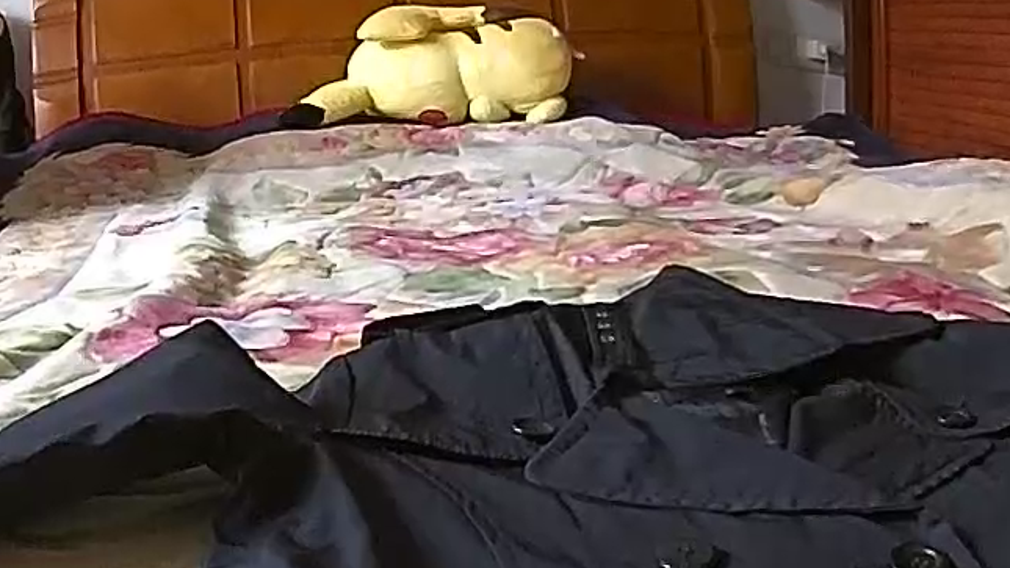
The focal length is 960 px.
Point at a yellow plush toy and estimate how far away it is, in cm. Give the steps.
Position in the image: (436, 64)
Endpoints: (348, 62), (571, 65)
Span in pixels = √((571 - 348)² + (65 - 62)²) = 223 px
Actual span ≈ 36.7 cm
Distance from the camera = focal length × actual span / span in pixels = 960 × 36.7 / 223 = 158.0 cm
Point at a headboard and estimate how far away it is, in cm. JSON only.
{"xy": [226, 14], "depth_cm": 169.7}
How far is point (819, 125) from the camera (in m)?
1.490
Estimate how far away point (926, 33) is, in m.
1.283
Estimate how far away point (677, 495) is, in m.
0.379
